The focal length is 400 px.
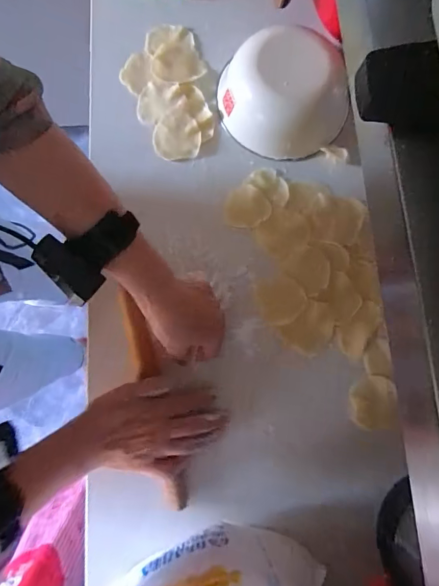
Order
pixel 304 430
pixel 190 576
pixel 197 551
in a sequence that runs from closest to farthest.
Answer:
pixel 190 576 < pixel 197 551 < pixel 304 430

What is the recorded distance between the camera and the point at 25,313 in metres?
1.339

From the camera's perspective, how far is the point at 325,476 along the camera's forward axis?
529 mm

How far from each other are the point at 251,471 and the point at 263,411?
7.3 centimetres

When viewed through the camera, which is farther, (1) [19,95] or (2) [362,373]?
(2) [362,373]

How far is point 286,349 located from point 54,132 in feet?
1.230

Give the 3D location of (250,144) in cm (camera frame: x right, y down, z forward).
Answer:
(4.6, -21.7, 55.3)

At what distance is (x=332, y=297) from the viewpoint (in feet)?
1.761

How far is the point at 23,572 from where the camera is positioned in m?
0.661

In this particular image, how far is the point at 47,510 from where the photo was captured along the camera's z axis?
2.731 feet

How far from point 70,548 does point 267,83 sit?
784 mm

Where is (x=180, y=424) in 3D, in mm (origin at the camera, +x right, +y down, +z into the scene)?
(-44, 148, 491)

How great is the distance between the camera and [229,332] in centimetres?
53.9

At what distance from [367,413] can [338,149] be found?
0.355m

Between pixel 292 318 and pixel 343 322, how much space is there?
69mm

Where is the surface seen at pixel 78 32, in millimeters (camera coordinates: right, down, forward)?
(-289, -533, 758)

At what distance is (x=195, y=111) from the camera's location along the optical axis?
21.67 inches

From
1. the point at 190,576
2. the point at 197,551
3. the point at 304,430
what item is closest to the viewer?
the point at 190,576

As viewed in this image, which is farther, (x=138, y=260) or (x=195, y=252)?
(x=195, y=252)

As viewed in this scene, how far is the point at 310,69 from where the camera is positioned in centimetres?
47.9

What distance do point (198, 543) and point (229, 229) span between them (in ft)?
1.161

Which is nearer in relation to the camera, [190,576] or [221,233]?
[190,576]

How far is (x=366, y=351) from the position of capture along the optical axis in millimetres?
535
